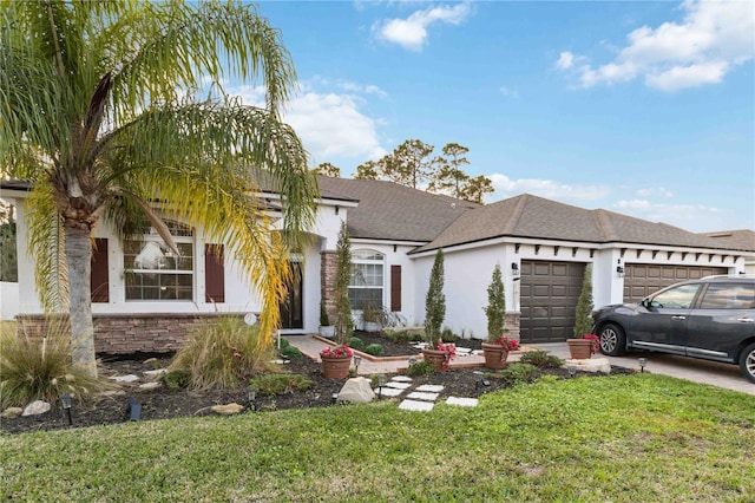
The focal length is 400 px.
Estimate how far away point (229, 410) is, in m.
4.738
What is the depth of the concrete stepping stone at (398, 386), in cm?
602.7
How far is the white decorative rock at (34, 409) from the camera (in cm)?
457.0
